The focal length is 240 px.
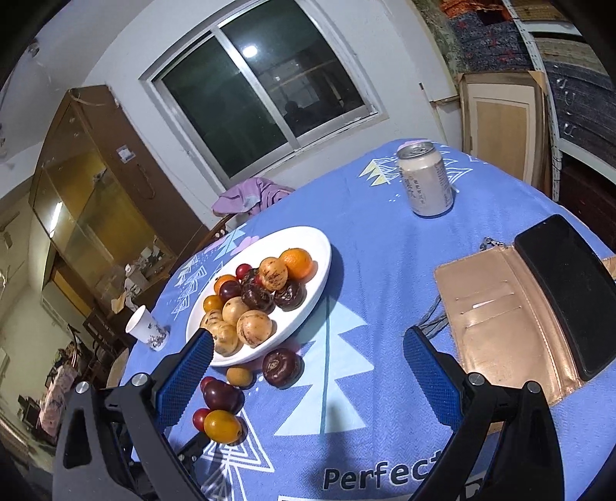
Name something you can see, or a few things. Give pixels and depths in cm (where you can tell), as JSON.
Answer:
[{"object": "drink can", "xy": [426, 181], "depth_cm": 25.4}, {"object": "black phone", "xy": [570, 296]}]

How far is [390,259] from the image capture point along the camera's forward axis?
275 mm

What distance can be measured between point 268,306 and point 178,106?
163.0 centimetres

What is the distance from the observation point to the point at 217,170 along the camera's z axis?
145.9cm

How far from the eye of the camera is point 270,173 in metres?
1.42

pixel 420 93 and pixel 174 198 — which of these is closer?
pixel 420 93

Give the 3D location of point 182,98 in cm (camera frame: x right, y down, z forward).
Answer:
(-85.7, -111.3, 114.7)

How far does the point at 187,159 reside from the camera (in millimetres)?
1275

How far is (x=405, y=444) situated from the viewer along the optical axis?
12.1cm

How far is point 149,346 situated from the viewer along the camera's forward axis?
0.44 m

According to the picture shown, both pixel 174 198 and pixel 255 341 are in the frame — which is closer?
pixel 255 341

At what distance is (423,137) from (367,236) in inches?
50.39

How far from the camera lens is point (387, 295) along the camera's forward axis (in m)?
0.24

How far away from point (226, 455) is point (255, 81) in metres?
1.61

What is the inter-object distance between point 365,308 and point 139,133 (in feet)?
5.74

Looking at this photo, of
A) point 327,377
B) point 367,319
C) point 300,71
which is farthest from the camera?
point 300,71

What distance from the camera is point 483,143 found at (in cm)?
90.0

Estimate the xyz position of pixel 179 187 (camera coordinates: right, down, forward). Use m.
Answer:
(-0.877, -0.513, 1.375)
